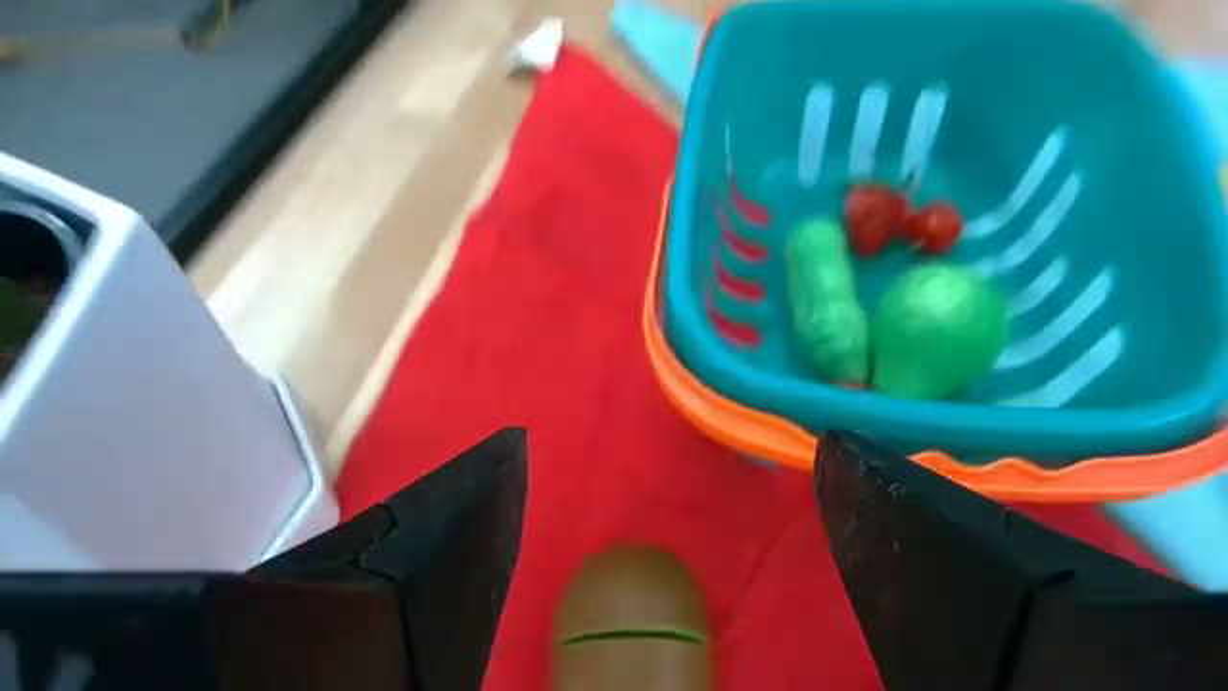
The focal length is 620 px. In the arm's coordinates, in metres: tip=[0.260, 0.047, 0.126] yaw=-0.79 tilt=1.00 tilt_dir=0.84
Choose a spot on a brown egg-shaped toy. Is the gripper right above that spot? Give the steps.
Brown egg-shaped toy: pixel (628, 615)
Where the gripper would land: (685, 606)
Error right in the image ≈ -0.016 m
Error up in the image ≈ -0.004 m
Image right, in the arm's axes = (cos(yaw), sin(yaw)) = (cos(-0.79), sin(-0.79)) = (0.704, -0.710)
Image up, in the arm's axes = (-sin(yaw), cos(yaw)) = (0.710, 0.704)
Move = error right * image right + error up * image up = -0.016 * (0.704, -0.710) + (-0.004) * (0.710, 0.704) = (-0.014, 0.009) m
Goal = tip + move = (0.260, 0.047) + (-0.014, 0.009) = (0.246, 0.056) m
Length of the move = sqrt((-0.014)^2 + 0.009^2) = 0.017 m
Lined up (within 0.02 m)? 0.017 < 0.02, so yes
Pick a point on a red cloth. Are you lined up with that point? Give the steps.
Red cloth: pixel (522, 356)
Where the gripper would land: (685, 606)
Error right in the image ≈ -0.067 m
Error up in the image ≈ 0.121 m
Image right, in the arm's axes = (cos(yaw), sin(yaw)) = (cos(-0.79), sin(-0.79)) = (0.704, -0.710)
Image up, in the arm's axes = (-sin(yaw), cos(yaw)) = (0.710, 0.704)
Move = error right * image right + error up * image up = -0.067 * (0.704, -0.710) + 0.121 * (0.710, 0.704) = (0.039, 0.133) m
Goal = tip + move = (0.260, 0.047) + (0.039, 0.133) = (0.299, 0.180) m
Length of the move = sqrt(0.039^2 + 0.133^2) = 0.139 m
Lined up (within 0.02 m)? 0.139 >= 0.02, so no
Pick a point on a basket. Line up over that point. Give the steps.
Basket: pixel (914, 93)
Where the gripper would land: (685, 606)
Error right in the image ≈ 0.128 m
Error up in the image ≈ 0.233 m
Image right, in the arm's axes = (cos(yaw), sin(yaw)) = (cos(-0.79), sin(-0.79)) = (0.704, -0.710)
Image up, in the arm's axes = (-sin(yaw), cos(yaw)) = (0.710, 0.704)
Move = error right * image right + error up * image up = 0.128 * (0.704, -0.710) + 0.233 * (0.710, 0.704) = (0.256, 0.073) m
Goal = tip + move = (0.260, 0.047) + (0.256, 0.073) = (0.516, 0.120) m
Length of the move = sqrt(0.256^2 + 0.073^2) = 0.266 m
Already lined up (within 0.02 m)? 0.266 >= 0.02, so no
